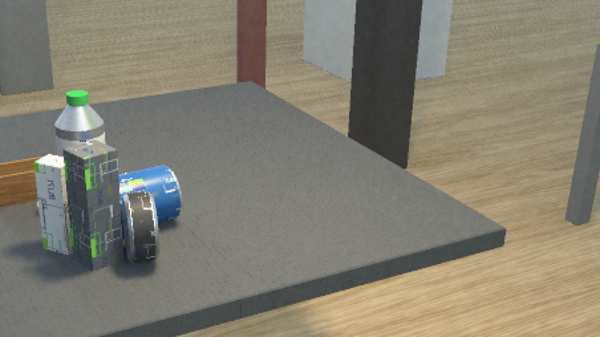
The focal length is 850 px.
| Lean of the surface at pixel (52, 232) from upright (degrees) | 0 |
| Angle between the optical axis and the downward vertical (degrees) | 67 |
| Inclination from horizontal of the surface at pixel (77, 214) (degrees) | 90 |
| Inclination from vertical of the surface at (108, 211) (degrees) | 0 |
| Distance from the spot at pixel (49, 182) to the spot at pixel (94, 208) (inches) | 3 |
